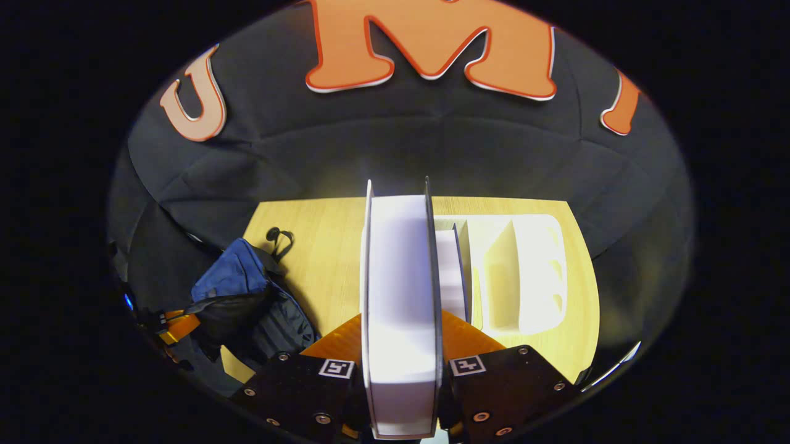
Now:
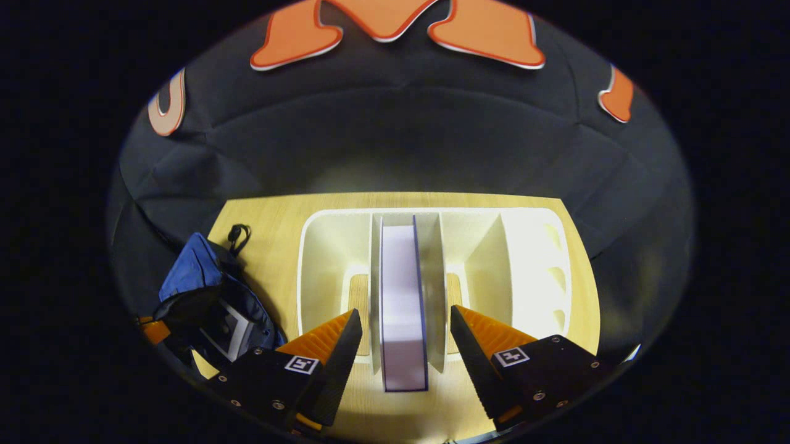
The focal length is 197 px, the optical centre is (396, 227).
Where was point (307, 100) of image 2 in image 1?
[356, 123]
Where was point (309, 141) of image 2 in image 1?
[353, 155]
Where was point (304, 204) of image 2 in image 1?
[341, 207]
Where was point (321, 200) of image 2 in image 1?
[357, 203]
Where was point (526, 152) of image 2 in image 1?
[534, 165]
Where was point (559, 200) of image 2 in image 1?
[565, 202]
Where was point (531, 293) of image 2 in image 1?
[534, 280]
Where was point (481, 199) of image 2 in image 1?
[496, 202]
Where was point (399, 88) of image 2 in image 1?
[435, 117]
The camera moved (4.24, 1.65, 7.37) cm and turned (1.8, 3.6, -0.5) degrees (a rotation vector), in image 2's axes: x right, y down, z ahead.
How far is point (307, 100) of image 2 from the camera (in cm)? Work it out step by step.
In image 1: (356, 123)
Lens distortion: too large to triangulate
Estimated depth ~ 19.7 cm
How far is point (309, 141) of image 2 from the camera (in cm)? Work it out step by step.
In image 1: (353, 155)
Lens distortion: too large to triangulate
Estimated depth ~ 28.1 cm
